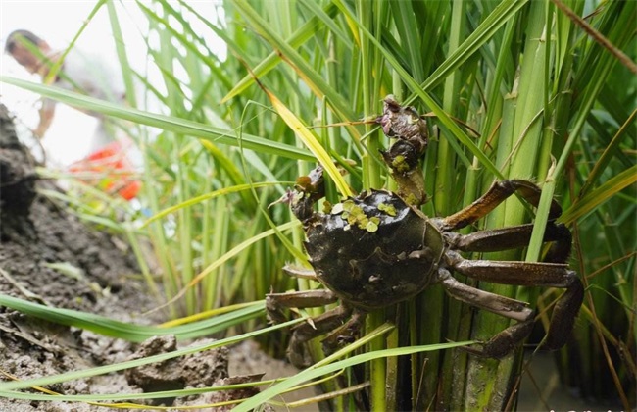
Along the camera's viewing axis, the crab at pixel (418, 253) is 433 millimetres out.
